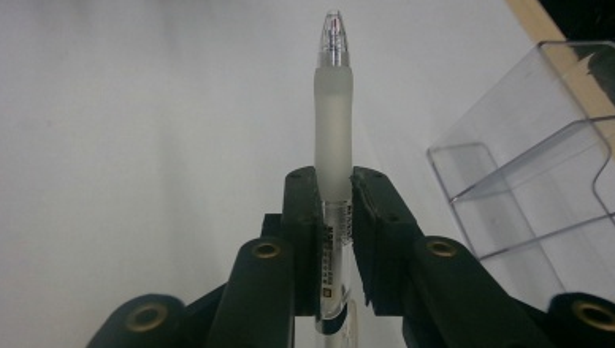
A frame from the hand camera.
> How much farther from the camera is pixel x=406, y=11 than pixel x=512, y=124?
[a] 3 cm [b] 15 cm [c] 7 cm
b
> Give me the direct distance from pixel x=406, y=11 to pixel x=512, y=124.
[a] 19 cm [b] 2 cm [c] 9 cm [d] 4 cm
a
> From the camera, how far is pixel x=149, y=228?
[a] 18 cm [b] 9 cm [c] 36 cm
a
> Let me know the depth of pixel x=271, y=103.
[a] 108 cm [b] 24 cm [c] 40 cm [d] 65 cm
b
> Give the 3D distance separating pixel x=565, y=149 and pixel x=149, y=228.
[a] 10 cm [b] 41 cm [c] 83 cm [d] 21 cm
d
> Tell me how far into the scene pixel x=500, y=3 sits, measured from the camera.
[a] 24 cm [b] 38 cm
b
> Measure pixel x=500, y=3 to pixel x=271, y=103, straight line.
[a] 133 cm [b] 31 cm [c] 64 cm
b
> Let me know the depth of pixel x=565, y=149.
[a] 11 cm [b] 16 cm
b
